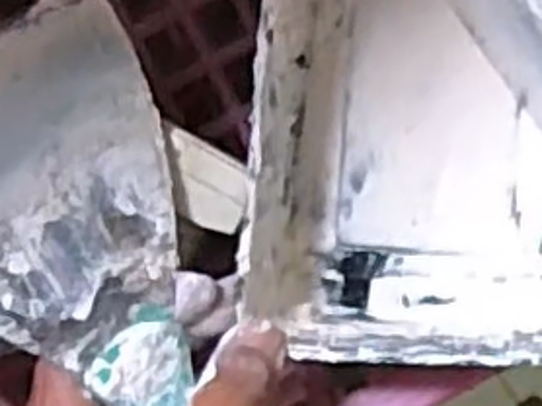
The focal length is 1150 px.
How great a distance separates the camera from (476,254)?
390mm

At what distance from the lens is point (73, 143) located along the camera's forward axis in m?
0.341

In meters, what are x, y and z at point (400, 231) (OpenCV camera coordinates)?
(0.045, 0.010, 0.393)

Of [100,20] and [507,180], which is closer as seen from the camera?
[100,20]

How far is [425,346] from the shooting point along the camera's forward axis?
14.01 inches

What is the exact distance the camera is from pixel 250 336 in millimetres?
349

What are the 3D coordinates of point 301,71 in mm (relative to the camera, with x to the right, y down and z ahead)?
(11, -46, 397)

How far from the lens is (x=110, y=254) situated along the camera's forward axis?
340mm

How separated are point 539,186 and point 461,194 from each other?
2.7cm

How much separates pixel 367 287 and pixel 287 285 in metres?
0.028

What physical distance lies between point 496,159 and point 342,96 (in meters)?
0.057

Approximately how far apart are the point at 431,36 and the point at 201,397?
0.498ft

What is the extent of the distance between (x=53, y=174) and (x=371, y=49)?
123mm

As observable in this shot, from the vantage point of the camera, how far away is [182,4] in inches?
16.00

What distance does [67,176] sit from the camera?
1.112ft

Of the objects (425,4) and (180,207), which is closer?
(180,207)

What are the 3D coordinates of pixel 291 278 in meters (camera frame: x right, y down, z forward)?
(0.007, 0.026, 0.391)

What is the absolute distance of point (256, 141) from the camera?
1.172ft

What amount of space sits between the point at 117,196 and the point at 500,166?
0.438ft

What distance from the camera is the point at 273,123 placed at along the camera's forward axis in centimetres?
37.6
